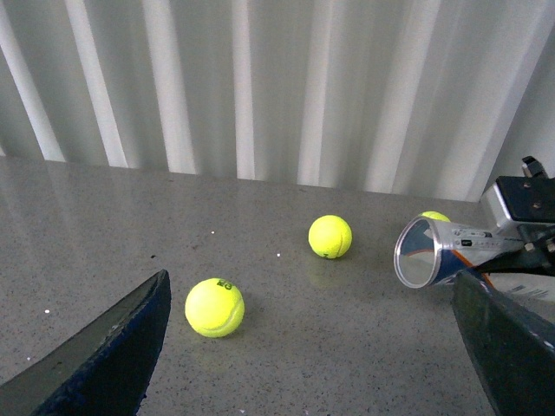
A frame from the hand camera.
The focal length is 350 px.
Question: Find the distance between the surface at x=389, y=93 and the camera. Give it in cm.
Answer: 64.0 cm

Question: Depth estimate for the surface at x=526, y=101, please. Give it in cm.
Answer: 63.8 cm

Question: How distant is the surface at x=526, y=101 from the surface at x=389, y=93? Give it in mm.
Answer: 256 mm

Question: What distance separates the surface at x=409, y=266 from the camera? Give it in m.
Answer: 0.395 m

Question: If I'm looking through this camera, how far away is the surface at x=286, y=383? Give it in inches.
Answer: 14.3 in

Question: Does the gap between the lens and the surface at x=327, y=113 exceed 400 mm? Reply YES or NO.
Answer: YES

